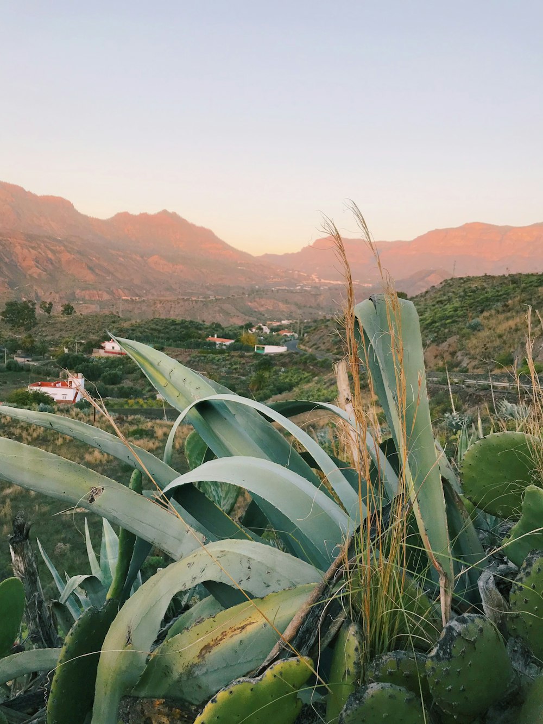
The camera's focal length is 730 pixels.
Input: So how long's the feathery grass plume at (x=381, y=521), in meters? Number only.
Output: 1.127
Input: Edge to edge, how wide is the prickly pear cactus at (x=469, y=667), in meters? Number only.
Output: 0.199
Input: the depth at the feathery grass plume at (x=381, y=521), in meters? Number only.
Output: 1.880
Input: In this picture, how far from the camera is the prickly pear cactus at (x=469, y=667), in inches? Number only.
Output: 64.8
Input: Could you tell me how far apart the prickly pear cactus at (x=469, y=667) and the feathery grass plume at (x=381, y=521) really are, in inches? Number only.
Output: 15.7
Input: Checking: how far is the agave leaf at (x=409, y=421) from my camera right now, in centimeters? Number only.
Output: 222.8
